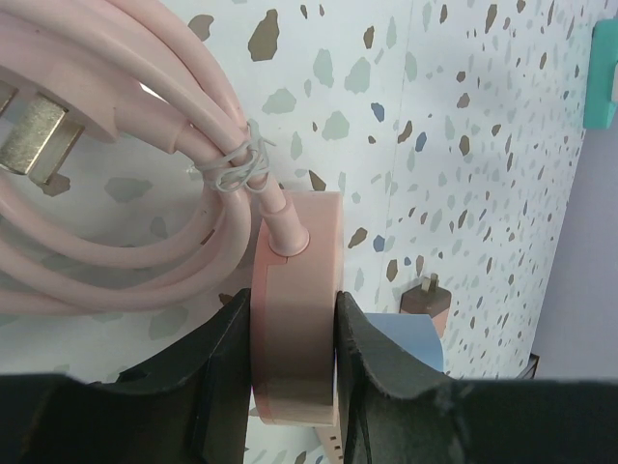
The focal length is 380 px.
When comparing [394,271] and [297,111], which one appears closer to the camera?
[297,111]

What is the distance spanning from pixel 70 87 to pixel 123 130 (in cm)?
1.4

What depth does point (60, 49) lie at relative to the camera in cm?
7.6

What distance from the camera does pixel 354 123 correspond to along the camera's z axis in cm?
22.4

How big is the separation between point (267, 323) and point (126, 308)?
0.048 metres

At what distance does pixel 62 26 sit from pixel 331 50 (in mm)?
154

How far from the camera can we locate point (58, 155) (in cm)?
8.8

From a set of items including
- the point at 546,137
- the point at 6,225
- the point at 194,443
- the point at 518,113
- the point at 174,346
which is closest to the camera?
the point at 194,443

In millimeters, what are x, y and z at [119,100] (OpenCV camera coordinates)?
(-44, -30, 84)

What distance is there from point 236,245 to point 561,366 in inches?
31.84

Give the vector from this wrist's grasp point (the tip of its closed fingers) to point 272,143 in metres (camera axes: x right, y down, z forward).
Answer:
(-0.013, -0.070, 0.039)

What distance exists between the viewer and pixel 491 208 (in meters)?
0.401

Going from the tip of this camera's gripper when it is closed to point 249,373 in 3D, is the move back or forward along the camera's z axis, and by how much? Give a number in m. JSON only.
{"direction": "back", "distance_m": 0.022}

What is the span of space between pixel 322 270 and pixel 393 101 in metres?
0.163

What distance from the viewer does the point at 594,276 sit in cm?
63.4

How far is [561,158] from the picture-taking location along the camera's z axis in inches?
20.98

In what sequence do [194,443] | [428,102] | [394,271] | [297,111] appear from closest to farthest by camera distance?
[194,443] → [297,111] → [428,102] → [394,271]

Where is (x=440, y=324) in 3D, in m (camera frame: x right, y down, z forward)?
(0.106, 0.075, 0.318)

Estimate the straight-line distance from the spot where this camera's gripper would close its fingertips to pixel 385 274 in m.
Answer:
0.153

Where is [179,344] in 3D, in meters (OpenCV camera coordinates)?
(-0.033, 0.026, 0.090)

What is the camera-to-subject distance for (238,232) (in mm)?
110

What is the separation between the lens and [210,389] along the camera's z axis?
0.078 metres

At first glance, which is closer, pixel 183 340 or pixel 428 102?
pixel 183 340

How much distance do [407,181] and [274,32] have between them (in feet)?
0.482

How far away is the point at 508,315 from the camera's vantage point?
541 millimetres

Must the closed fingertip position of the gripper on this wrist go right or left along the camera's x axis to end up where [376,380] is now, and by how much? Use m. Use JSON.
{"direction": "right", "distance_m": 0.018}

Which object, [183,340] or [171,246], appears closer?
[183,340]
